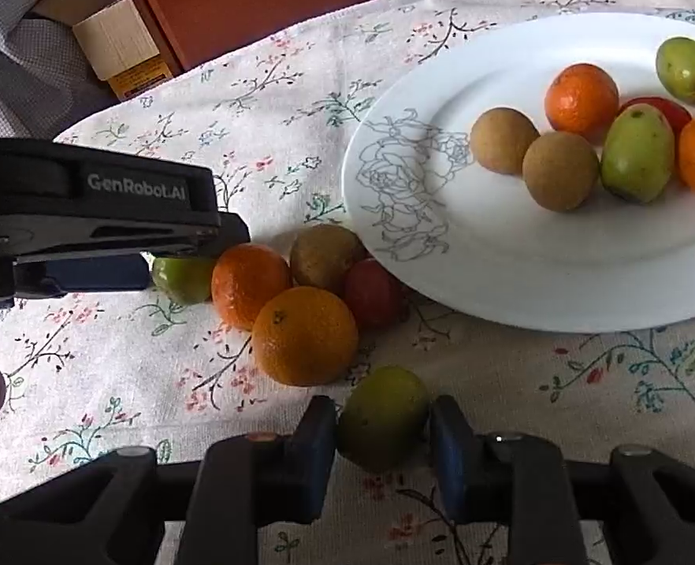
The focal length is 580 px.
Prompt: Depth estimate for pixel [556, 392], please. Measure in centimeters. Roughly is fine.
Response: 16 centimeters

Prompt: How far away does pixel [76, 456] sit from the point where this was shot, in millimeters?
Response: 212 millimeters

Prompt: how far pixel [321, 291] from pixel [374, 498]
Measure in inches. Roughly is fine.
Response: 3 inches

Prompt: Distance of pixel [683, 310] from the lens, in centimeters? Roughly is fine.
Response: 15 centimeters

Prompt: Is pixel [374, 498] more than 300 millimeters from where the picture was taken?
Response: no

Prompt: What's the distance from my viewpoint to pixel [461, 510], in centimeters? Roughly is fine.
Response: 9 centimeters

